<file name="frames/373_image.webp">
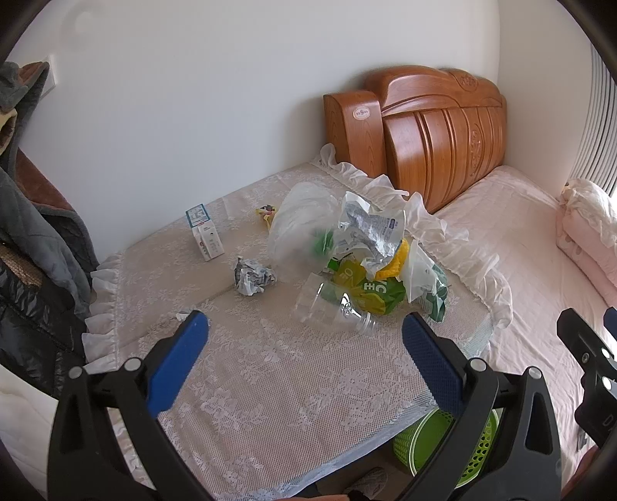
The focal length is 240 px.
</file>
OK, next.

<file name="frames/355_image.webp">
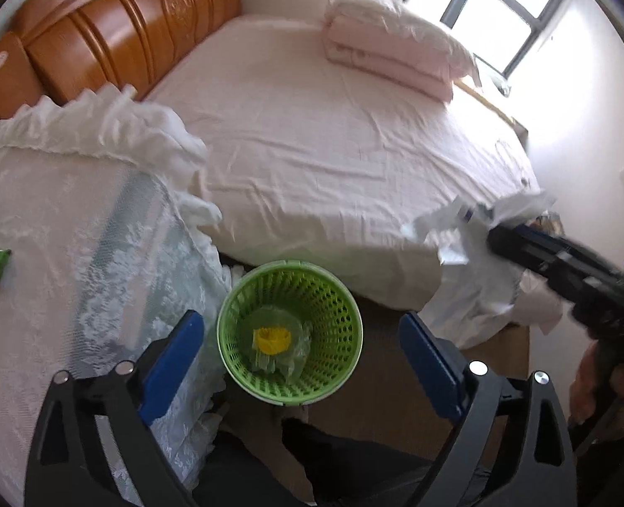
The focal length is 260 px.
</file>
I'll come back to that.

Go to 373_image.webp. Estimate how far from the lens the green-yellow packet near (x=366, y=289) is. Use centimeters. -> Approximately 30.1 cm
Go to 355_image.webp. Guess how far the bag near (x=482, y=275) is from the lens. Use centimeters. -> Approximately 13.1 cm
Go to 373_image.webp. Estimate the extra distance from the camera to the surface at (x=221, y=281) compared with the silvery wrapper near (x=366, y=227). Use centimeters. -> Approximately 9.1 cm
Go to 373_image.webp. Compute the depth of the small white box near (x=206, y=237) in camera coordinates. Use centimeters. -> Approximately 39.2 cm
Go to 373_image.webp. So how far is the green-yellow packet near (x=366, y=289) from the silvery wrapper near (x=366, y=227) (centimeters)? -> Approximately 8.0 cm
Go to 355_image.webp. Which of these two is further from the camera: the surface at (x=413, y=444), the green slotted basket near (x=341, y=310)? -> The surface at (x=413, y=444)
